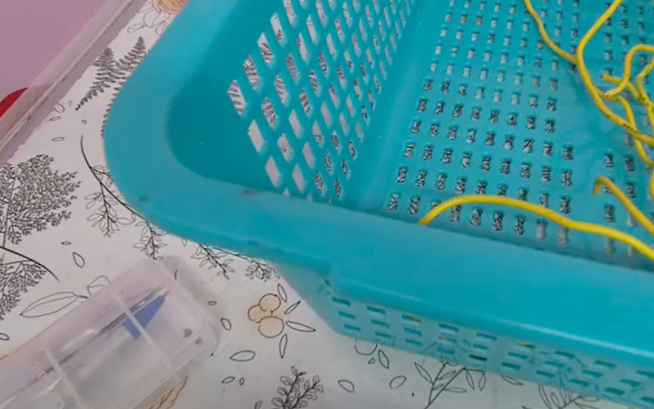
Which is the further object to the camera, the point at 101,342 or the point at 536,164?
the point at 536,164

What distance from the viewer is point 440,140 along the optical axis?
0.847 ft

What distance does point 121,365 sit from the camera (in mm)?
193

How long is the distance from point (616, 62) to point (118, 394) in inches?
10.73

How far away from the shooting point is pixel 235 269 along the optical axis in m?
0.231

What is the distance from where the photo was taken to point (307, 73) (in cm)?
19.7

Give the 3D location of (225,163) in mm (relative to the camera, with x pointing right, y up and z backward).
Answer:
(-27, 10, -153)

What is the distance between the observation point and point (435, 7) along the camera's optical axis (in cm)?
32.7

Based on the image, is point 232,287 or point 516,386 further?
point 232,287

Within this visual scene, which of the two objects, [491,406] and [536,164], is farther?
[536,164]

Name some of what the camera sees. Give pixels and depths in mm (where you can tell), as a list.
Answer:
- teal basket [551, 303]: 92 mm
- yellow cable [649, 117]

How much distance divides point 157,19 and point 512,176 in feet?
0.762

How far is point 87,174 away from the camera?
0.887 ft

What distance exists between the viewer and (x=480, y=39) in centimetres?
30.5

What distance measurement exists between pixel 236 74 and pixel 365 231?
74 millimetres

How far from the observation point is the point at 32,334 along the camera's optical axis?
22.0 cm

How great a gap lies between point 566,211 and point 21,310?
0.223 m

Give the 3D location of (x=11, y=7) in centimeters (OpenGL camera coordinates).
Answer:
(-18.7, 11.0, -35.2)
